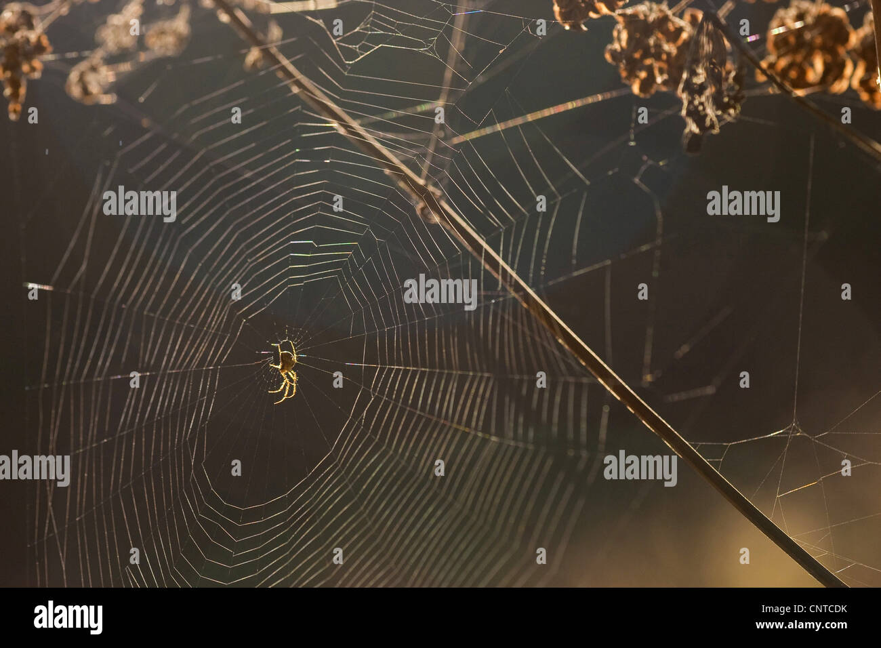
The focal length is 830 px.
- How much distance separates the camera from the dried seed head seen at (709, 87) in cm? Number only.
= 18.6
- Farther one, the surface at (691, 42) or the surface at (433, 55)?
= surface at (433, 55)
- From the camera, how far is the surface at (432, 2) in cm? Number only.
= 26.9
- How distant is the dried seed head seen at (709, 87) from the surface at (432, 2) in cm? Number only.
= 11.6
